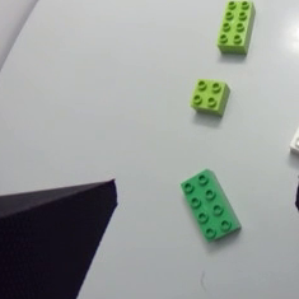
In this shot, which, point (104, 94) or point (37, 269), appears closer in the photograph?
point (37, 269)

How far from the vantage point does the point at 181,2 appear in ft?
1.169

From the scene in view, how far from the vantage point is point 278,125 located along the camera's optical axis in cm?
26.1

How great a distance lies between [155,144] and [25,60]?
36.2 cm

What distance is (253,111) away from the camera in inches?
10.88

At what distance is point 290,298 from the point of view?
0.220 m

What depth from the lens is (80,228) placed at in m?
0.090

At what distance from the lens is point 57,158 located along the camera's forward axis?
0.402 meters

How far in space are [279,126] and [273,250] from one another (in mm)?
120

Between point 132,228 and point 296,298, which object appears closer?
point 296,298

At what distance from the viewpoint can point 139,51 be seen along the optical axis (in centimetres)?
37.0

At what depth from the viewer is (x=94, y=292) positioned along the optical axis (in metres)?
0.328

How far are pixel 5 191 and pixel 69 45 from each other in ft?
0.889

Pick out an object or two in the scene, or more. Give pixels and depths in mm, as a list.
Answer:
- dark green brick (211, 205): 259 mm

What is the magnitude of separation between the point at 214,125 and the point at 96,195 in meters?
0.217

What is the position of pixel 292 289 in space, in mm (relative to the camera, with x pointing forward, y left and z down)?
(222, -123, 135)

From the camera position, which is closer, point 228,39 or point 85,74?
point 228,39

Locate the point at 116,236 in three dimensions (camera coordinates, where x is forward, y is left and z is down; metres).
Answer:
(0.327, 0.041, 0.101)
